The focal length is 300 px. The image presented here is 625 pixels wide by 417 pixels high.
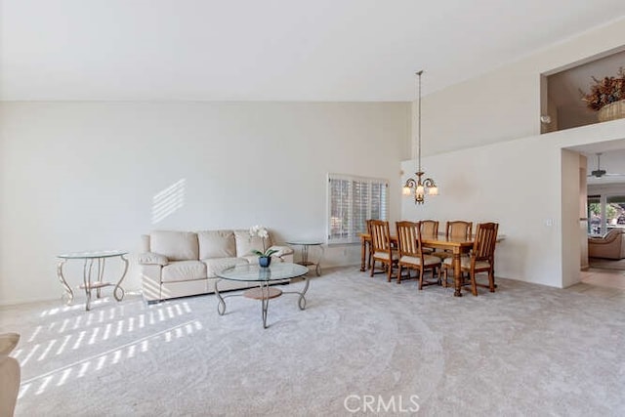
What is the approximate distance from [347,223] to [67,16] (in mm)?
5165

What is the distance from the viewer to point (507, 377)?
2117mm

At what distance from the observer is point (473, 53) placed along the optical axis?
4.79m

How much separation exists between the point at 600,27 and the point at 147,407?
22.8ft

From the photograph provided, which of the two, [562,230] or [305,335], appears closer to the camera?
[305,335]

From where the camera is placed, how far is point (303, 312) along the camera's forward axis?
11.4 ft

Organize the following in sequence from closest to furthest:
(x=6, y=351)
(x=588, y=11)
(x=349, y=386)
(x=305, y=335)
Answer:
(x=6, y=351) → (x=349, y=386) → (x=305, y=335) → (x=588, y=11)

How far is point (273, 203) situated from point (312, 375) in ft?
12.4

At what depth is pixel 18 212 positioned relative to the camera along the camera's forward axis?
13.0ft

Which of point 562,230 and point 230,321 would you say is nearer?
point 230,321

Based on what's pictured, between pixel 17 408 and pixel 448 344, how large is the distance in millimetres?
3078

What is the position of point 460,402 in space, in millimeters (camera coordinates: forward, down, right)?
(1839, 1190, 906)

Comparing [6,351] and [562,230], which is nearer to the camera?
[6,351]

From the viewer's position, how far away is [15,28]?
2727 millimetres

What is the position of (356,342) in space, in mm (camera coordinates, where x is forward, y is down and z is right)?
(2680, 1194, 396)

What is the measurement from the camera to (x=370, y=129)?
264 inches

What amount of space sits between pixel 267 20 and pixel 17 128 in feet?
11.9

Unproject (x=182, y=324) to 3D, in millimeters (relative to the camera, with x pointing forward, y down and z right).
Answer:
(3139, 1215, -1363)

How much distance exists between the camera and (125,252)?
4.27 meters

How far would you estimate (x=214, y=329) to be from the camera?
2.99 m

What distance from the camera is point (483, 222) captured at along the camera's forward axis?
18.6 ft

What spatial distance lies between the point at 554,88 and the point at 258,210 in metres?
6.42

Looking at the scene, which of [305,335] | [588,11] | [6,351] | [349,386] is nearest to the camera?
[6,351]
